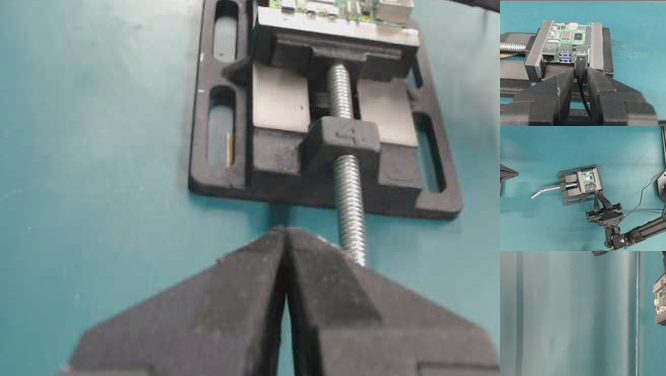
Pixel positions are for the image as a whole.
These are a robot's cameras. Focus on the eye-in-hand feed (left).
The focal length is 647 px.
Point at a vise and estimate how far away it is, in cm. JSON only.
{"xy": [255, 105], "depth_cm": 38.1}
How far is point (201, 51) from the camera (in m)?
0.435
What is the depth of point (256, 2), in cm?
44.4
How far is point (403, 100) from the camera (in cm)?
41.4
